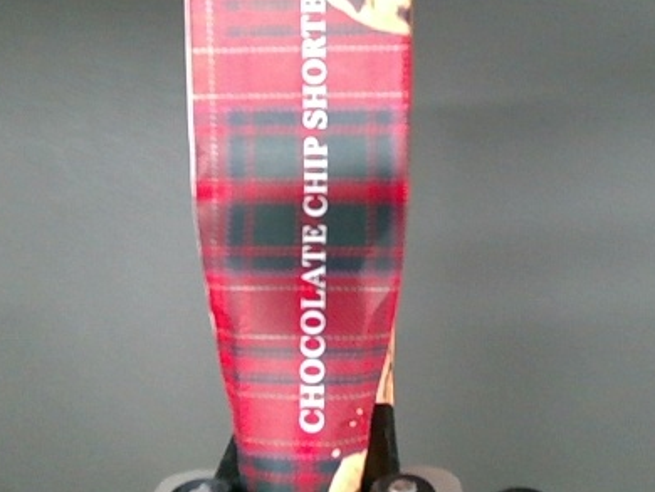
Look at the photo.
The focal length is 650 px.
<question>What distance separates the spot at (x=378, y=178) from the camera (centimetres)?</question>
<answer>10.9 cm</answer>
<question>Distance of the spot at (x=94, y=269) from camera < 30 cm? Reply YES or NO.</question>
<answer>NO</answer>
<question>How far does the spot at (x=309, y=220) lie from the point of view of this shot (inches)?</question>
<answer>4.4 in</answer>
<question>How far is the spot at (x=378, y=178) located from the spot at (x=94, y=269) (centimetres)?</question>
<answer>32.1 cm</answer>
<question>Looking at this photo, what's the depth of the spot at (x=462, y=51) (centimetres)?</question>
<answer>37.4 cm</answer>
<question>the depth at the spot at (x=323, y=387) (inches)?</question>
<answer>4.6 in</answer>
